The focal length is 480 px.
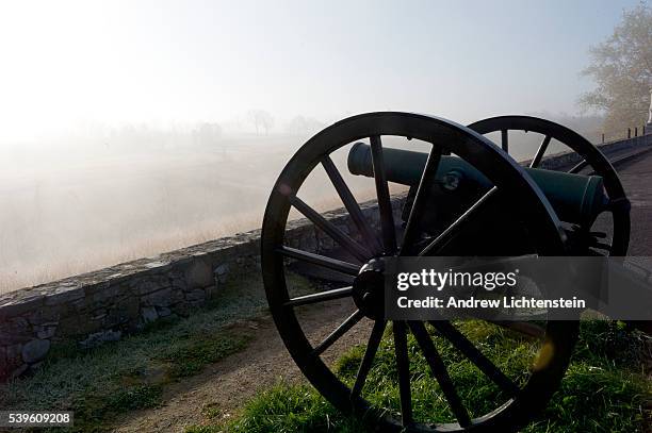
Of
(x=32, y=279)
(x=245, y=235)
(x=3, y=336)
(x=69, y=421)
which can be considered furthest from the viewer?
(x=32, y=279)

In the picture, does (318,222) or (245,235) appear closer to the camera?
(318,222)

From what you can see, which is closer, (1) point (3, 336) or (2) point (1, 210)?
(1) point (3, 336)

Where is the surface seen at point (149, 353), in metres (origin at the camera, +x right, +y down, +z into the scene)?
(-1.50, 1.17, 4.07)

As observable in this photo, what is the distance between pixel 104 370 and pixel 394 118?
10.2 ft

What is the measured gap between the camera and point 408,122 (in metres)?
2.11

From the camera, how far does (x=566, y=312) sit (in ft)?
6.68

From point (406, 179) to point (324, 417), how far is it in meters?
1.42

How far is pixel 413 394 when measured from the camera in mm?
2764

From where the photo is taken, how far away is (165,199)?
3294 centimetres

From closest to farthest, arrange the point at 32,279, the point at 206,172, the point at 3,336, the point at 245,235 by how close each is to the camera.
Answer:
the point at 3,336 < the point at 245,235 < the point at 32,279 < the point at 206,172

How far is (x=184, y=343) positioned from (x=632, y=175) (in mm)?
11068

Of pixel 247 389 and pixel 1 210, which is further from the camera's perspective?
pixel 1 210

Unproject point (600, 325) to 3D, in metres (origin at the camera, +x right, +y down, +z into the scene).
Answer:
(1.85, 0.73, 3.23)

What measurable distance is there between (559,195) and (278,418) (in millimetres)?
1932

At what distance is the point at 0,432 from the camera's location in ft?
9.96

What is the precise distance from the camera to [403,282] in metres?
2.30

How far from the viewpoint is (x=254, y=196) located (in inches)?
1512

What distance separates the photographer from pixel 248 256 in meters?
5.65

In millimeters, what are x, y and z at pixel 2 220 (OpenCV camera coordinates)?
(-16872, 222, 24984)

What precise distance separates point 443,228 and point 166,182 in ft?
130

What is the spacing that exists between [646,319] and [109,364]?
12.4ft

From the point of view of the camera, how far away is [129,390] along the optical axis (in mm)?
3465
